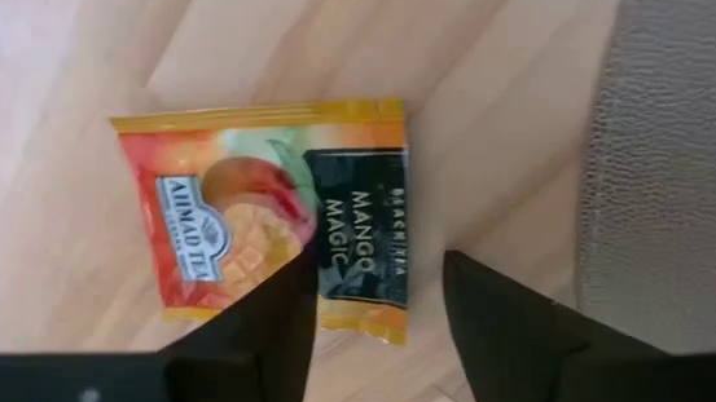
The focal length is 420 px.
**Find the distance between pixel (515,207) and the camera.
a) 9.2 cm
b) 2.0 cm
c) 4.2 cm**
a

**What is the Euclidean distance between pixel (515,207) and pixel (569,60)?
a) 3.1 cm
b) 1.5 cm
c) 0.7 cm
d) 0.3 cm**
a

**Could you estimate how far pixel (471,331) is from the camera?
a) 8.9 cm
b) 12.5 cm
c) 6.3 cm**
a

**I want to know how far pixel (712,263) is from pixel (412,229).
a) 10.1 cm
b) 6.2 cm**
b

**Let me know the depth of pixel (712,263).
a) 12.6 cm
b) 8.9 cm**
b

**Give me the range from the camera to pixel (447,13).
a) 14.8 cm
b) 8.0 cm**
b

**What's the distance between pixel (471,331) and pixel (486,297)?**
1.1 cm

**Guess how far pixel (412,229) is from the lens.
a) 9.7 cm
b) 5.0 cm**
a

